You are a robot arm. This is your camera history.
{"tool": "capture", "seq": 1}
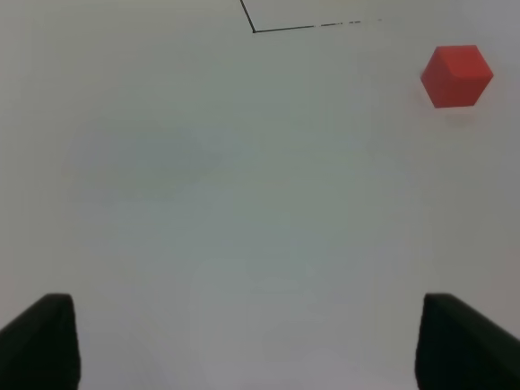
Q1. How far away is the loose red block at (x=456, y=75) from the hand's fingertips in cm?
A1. 38.9 cm.

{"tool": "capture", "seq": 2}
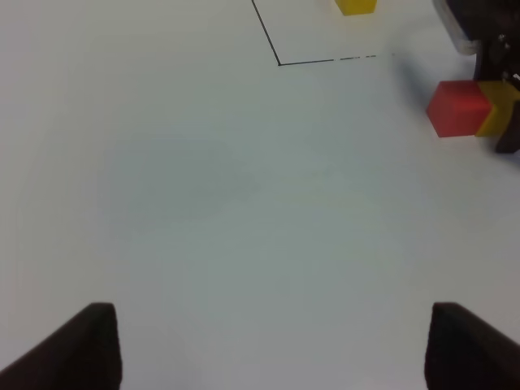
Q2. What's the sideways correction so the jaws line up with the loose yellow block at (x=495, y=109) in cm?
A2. 20.7 cm right.

